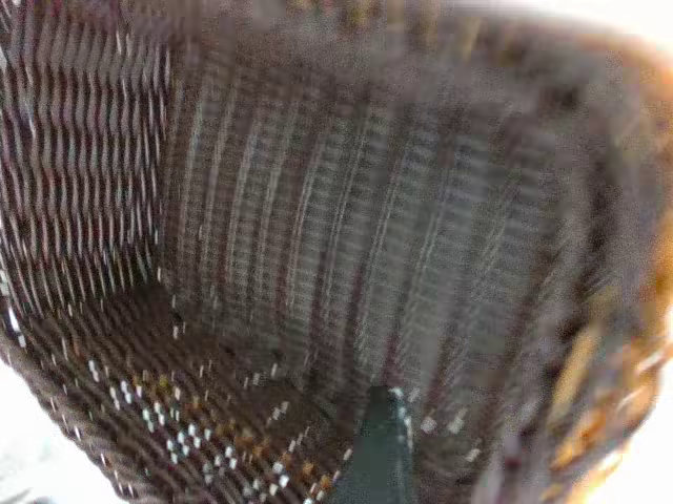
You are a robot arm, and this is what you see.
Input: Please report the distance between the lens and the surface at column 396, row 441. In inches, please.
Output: Depth: 4.1 in.
